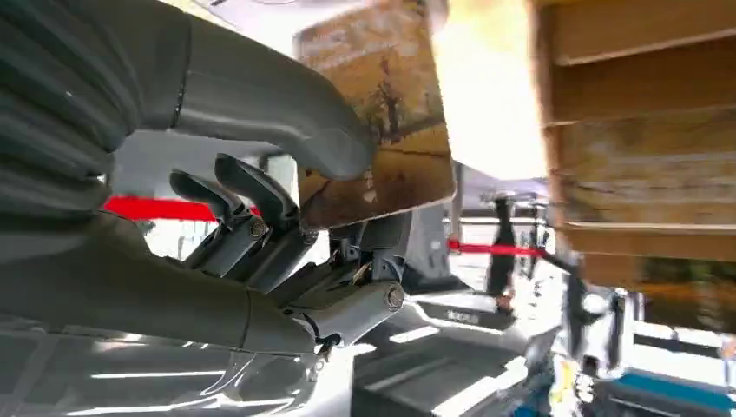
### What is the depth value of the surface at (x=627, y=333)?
Close to 5.7 ft.

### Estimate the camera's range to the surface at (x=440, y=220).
It's about 4.9 ft away.

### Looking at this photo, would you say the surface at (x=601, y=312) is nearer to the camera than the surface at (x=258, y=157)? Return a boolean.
True

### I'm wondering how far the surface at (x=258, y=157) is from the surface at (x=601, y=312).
Best guess: 10.7 ft.

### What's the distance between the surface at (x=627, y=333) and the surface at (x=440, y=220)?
~3.5 ft

